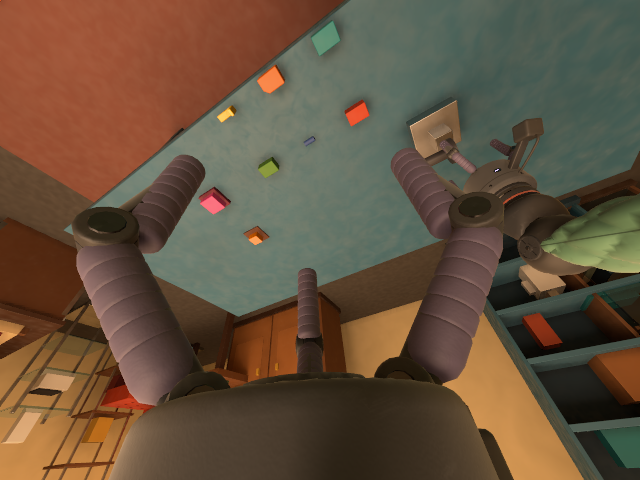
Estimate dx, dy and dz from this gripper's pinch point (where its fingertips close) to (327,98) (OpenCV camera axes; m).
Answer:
(0.026, -0.281, 0.350)

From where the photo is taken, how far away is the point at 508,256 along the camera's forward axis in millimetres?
2032

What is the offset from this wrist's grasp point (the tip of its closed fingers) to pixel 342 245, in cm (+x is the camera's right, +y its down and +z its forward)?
(9.0, 3.6, 68.5)

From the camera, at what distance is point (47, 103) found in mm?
1087

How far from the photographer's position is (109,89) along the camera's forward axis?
1.064 meters

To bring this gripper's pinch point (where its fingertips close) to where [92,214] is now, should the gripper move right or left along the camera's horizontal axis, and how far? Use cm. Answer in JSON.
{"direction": "left", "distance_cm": 5.3}

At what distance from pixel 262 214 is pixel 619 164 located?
103.4 cm

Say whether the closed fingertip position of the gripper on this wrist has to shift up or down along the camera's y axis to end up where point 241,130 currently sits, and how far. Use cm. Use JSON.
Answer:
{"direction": "up", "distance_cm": 23.0}

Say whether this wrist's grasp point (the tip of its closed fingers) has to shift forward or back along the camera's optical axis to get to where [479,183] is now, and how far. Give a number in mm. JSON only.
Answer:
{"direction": "forward", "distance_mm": 235}

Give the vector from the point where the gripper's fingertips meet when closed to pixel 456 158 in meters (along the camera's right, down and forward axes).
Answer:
(0.243, -0.123, 0.261)

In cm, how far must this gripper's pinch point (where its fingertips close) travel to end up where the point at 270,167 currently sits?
47.0

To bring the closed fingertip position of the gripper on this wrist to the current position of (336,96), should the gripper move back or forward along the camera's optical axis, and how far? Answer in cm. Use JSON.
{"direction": "forward", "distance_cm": 34.8}

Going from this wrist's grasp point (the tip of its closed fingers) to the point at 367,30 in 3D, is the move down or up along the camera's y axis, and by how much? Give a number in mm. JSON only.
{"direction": "up", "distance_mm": 358}

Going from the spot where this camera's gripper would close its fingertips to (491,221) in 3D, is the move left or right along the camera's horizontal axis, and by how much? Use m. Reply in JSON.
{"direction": "right", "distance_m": 0.057}

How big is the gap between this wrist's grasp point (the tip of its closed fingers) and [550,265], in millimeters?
324

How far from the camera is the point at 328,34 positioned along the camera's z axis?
0.389 meters

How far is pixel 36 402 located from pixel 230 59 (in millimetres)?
3914

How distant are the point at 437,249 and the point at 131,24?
2397 mm

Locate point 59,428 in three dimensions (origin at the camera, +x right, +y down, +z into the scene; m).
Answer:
(-2.851, 2.063, 2.488)

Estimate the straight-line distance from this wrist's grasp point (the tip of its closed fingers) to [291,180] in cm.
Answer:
50.9
